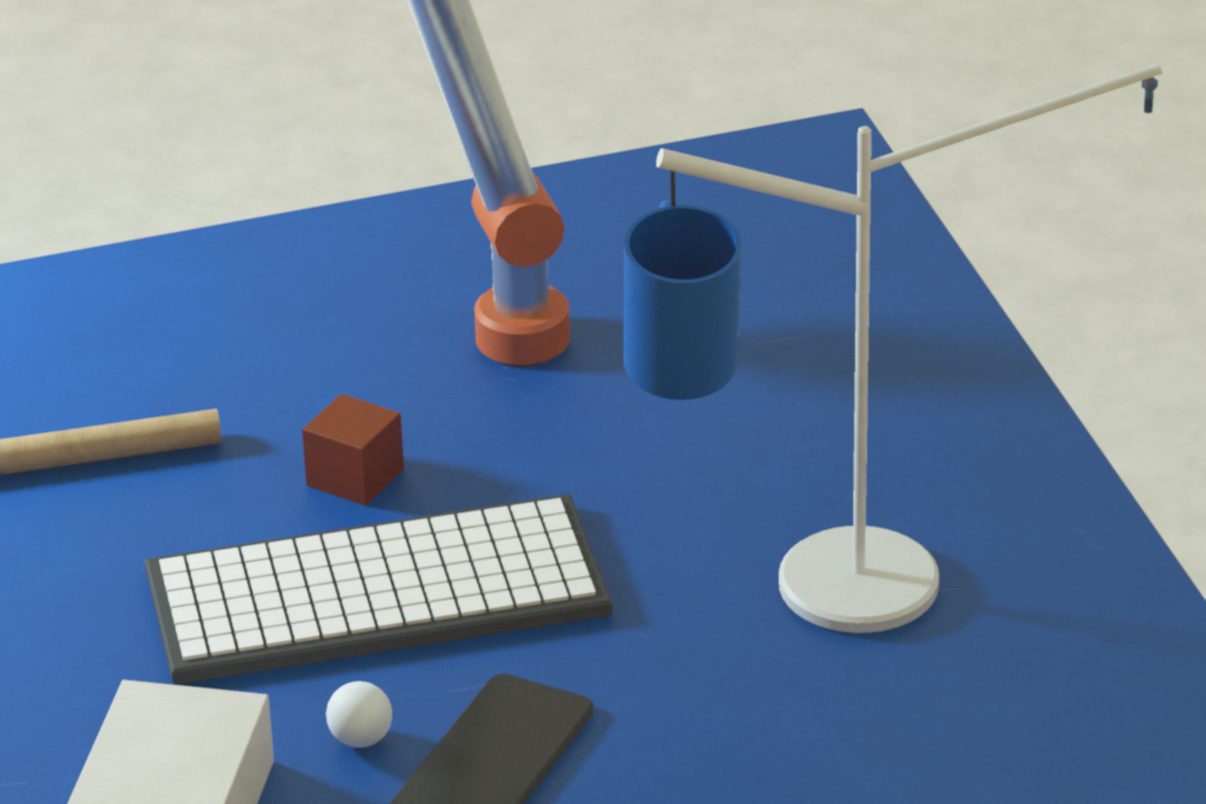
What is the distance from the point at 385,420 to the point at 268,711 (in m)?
0.321

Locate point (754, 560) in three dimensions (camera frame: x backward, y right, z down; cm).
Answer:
(-302.1, 10.4, 11.0)

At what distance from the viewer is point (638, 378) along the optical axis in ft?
9.268

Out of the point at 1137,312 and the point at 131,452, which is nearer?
the point at 131,452

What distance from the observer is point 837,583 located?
9.760 feet

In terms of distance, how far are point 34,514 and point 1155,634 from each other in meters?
0.789

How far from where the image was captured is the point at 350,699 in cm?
284.1

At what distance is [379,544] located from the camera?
9.918 feet

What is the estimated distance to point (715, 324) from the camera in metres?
2.783

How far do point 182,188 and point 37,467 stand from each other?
1.833 m

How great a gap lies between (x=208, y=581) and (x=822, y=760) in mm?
450

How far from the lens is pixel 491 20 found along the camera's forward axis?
522.3cm

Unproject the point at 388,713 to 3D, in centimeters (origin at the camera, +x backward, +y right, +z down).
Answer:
(-285.0, -14.0, 20.3)

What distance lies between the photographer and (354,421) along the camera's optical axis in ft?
10.111

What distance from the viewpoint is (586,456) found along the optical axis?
312.7cm

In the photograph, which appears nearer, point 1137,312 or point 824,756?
point 824,756

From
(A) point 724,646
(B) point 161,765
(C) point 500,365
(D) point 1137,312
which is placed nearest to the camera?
(B) point 161,765

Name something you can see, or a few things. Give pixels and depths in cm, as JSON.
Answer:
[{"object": "bolt", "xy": [1148, 94], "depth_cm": 279.3}, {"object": "ball", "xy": [359, 715], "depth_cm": 283.7}]
